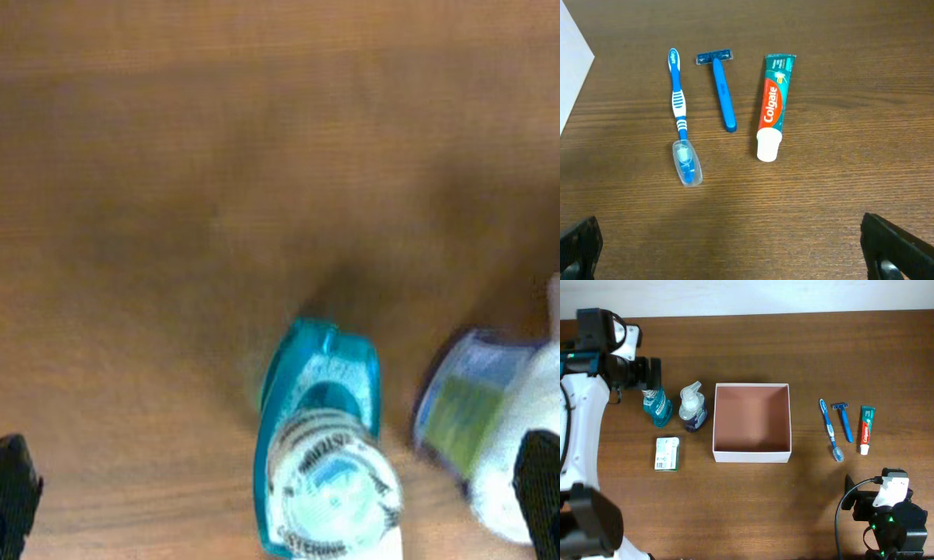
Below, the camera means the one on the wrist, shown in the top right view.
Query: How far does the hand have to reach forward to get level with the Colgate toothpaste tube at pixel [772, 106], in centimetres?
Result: Close to 15.4 centimetres.
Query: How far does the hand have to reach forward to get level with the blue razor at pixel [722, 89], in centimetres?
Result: Close to 18.7 centimetres.
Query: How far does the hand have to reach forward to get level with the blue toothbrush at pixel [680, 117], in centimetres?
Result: Close to 16.3 centimetres.
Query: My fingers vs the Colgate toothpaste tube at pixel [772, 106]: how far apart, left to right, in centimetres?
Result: Probably 4.3 centimetres right.
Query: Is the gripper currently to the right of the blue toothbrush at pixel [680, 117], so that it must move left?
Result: Yes.
